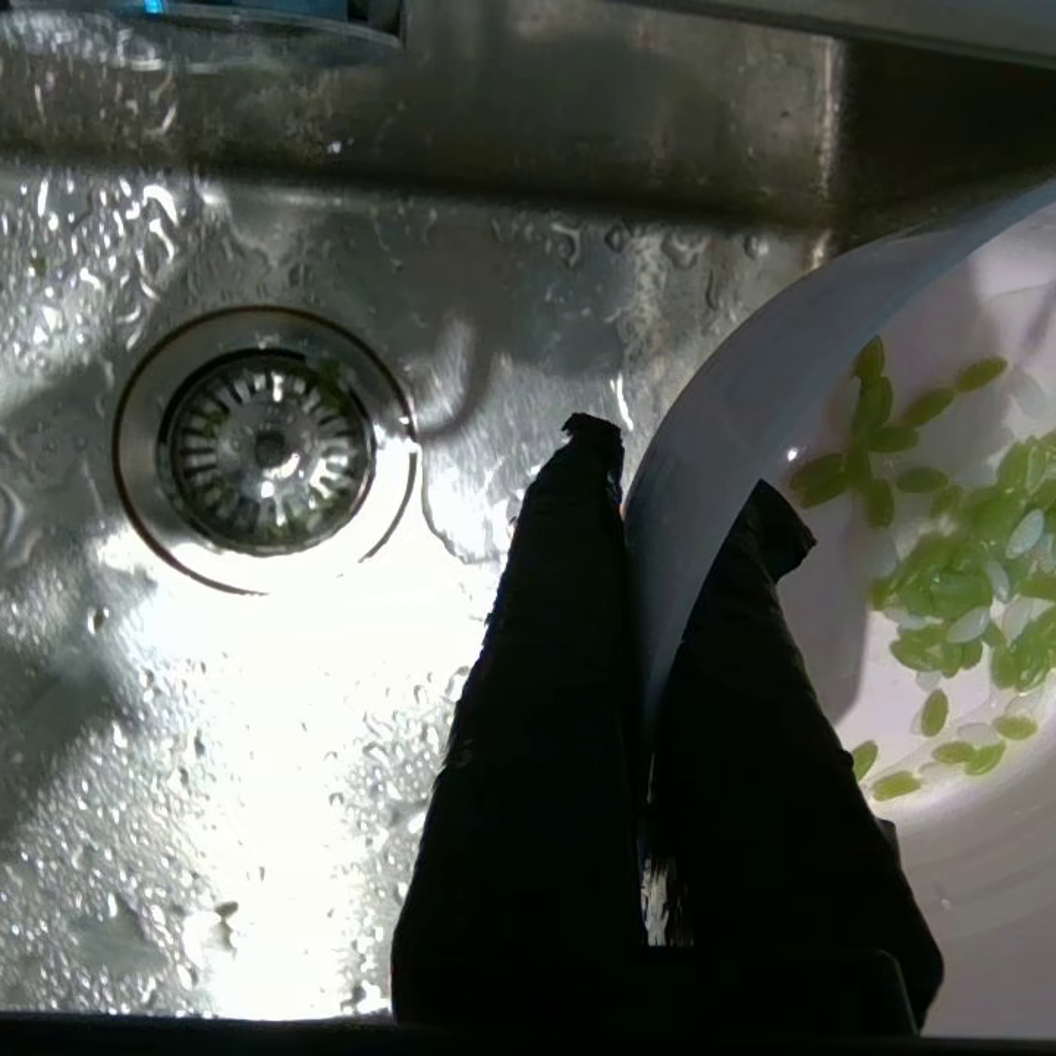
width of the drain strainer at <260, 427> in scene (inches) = 4.5
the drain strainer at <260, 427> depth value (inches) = 15.0
